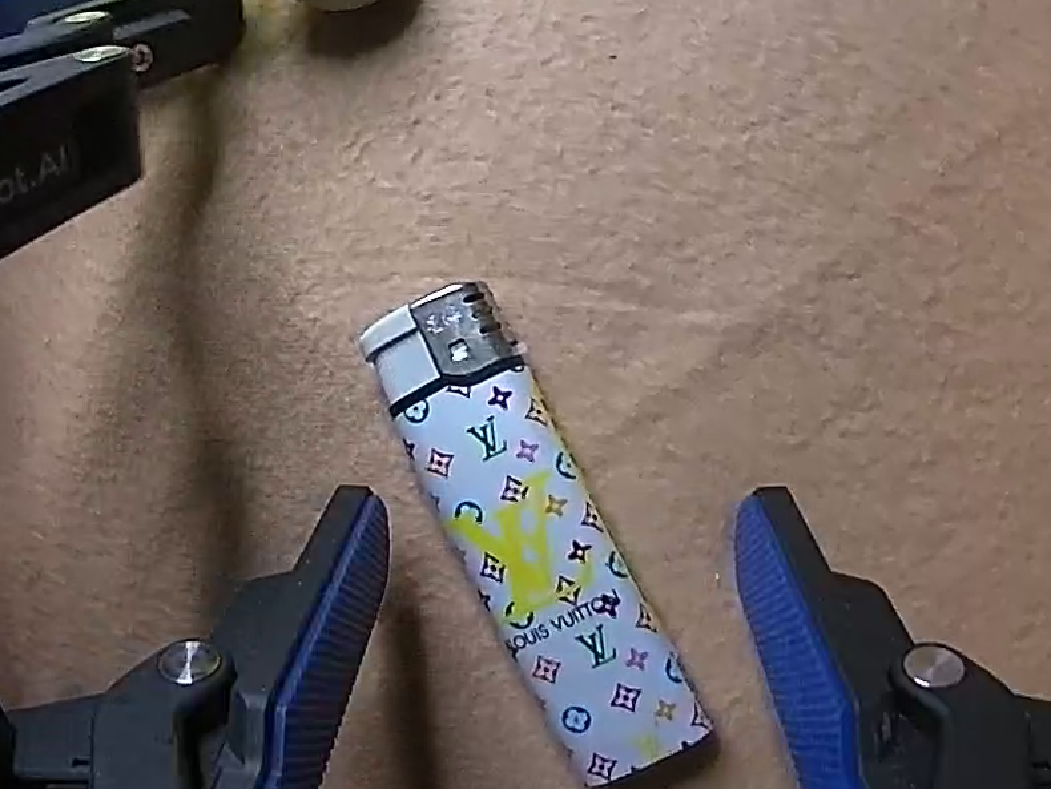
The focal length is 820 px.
Before I do anything, I need to know how wide the patterned white lighter is.
22 millimeters.
Let me know the depth of the patterned white lighter.
118 millimeters.
